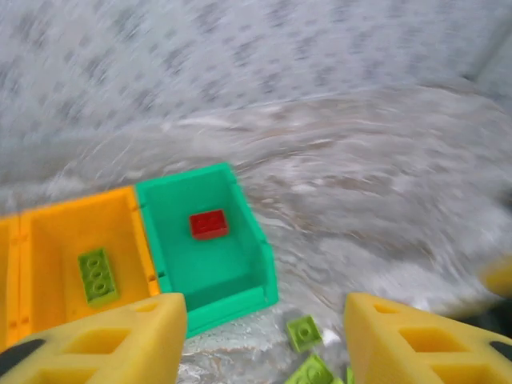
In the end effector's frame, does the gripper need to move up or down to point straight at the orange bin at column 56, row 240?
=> Down
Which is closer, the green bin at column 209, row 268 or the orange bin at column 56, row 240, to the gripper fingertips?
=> The green bin
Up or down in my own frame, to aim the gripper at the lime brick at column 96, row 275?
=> Down
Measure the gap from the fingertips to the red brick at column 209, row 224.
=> About 334 mm
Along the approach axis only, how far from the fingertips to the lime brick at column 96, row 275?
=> About 219 mm
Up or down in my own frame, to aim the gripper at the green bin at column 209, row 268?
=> Down
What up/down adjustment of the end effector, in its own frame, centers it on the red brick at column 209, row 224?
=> Down 148 mm
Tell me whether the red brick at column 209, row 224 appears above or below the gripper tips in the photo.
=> Above
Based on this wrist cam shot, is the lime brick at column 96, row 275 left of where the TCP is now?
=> Yep
